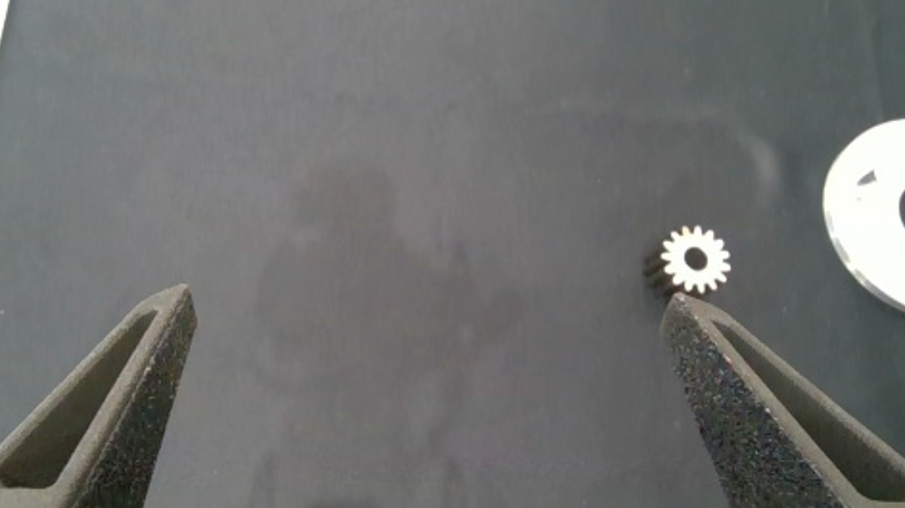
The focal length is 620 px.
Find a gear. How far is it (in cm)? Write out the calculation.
Position in the image: (691, 267)
Opposite edges: (649, 258), (728, 263)
Apparent span = sqrt((728 - 649)^2 + (263 - 258)^2) = 79 px
Actual span: about 4.6 cm
Distance = focal length * actual span / apparent span = 620 * 4.6 / 79 = 36.1 cm
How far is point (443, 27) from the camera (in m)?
0.429
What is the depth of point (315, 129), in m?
0.406
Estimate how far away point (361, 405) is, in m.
0.368
